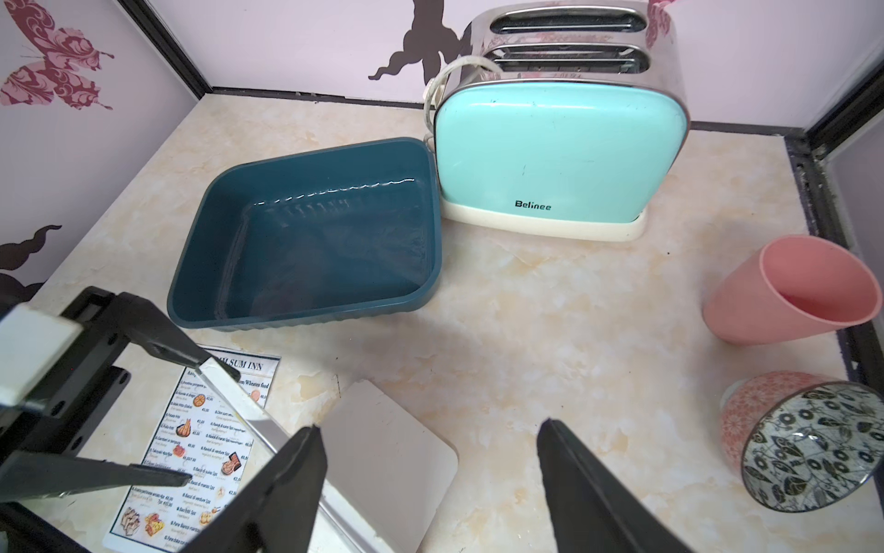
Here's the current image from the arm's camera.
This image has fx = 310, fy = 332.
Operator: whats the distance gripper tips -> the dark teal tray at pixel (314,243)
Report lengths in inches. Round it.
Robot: roughly 17in
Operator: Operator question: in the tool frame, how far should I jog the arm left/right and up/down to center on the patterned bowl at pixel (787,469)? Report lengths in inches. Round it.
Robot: right: 13in, then down: 8in
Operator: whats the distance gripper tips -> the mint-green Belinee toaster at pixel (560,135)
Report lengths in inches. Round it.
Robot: roughly 12in
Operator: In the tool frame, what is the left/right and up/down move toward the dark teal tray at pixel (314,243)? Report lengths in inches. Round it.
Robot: left: 7in, then down: 4in
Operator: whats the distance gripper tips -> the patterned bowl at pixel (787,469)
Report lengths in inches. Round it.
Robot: roughly 16in
